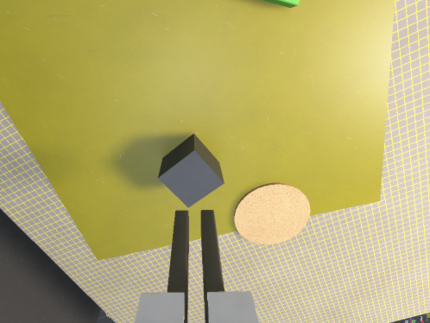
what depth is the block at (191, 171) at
23.2 centimeters

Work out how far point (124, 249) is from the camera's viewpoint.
32.7 centimeters

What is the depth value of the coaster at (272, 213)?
31.6 centimeters

